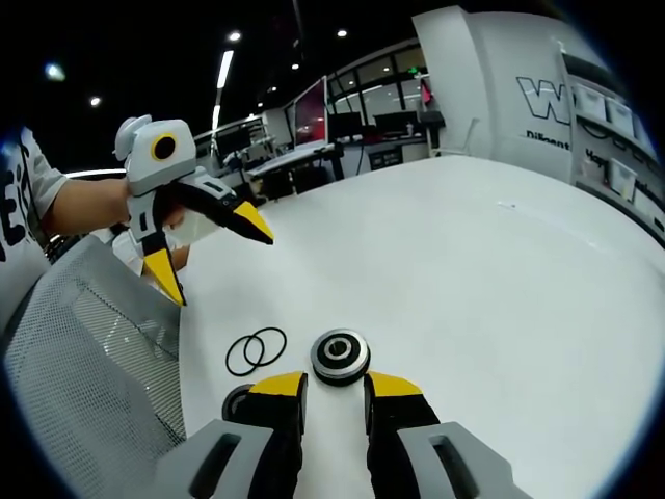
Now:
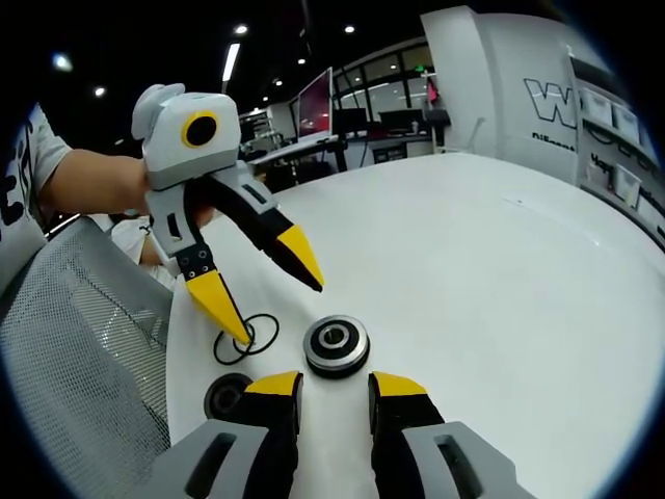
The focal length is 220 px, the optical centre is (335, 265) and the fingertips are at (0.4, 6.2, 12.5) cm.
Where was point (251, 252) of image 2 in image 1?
[254, 264]
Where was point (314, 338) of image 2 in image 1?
[320, 350]
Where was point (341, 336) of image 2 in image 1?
[344, 348]
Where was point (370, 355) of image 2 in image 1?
[370, 364]
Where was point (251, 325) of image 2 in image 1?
[260, 338]
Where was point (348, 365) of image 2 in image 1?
[351, 373]
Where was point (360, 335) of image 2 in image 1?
[361, 346]
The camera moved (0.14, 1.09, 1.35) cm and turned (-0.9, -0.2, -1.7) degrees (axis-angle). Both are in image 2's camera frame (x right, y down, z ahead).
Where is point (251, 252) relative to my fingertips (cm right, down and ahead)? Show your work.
Same point in image 1: (254, 264)
Lens distortion: small
With the camera's turn undone = (254, 264) rotated by (0.9, 0.2, 1.7) degrees = (255, 258)
Shift in y = 258 - 252 = 6 px, too small to triangulate
Depth by eye ≈ 29.4 cm
Right of the camera ≈ -11.7 cm
Down from the camera ≈ -1.9 cm
From the fingertips = (right, down, depth) - fingertips = (-11.7, -1.9, 29.4) - (0.4, 6.2, 12.5) = (-12.1, -8.1, 16.9) cm
If I closed now, would that point be between the fingertips? no
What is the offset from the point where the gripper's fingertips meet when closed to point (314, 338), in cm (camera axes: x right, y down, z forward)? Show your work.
Same point in image 1: (320, 350)
Lens distortion: small
With the camera's turn undone = (320, 350) rotated by (0.9, 0.2, 1.7) degrees = (318, 346)
Shift in y = 346 - 338 = 8 px, too small to triangulate
Depth by eye ≈ 13.6 cm
Right of the camera ≈ -1.3 cm
Down from the camera ≈ 4.7 cm
From the fingertips = (right, down, depth) - fingertips = (-1.3, 4.7, 13.6) - (0.4, 6.2, 12.5) = (-1.7, -1.5, 1.1) cm
If I closed now, would that point be between the fingertips? maybe
